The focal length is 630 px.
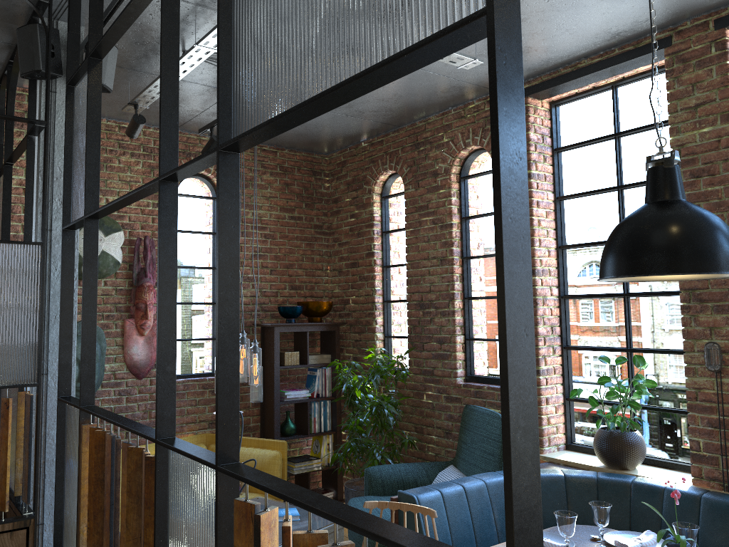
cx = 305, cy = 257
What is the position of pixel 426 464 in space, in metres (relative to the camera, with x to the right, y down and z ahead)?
(0.88, 1.48, 4.49)

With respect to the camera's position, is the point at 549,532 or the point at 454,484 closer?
the point at 549,532

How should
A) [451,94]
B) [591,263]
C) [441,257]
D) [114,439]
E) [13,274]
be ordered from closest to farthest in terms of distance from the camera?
[114,439], [13,274], [591,263], [451,94], [441,257]

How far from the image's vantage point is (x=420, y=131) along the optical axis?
513 cm

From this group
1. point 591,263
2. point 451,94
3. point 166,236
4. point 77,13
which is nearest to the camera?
point 166,236

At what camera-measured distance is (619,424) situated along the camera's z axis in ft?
12.5

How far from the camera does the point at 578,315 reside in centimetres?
421

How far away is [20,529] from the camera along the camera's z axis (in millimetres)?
2832

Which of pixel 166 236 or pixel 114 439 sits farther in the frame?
pixel 114 439

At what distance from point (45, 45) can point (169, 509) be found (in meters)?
2.54

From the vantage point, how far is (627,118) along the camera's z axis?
3.99 metres

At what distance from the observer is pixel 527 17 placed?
11.1 ft

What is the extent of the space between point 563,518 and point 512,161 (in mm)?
2496

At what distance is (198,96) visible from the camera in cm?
455

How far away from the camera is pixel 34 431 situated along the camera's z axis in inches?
123

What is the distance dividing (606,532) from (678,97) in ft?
7.65

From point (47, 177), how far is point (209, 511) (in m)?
2.16

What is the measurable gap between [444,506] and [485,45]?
2621 millimetres

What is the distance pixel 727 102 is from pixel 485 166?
5.58 ft

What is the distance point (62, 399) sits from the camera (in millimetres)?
2373

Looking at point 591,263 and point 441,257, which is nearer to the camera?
point 591,263

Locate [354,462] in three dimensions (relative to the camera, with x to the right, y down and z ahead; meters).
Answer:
(0.38, 1.56, 4.77)

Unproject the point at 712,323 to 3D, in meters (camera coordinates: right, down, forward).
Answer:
(2.12, 0.34, 3.26)
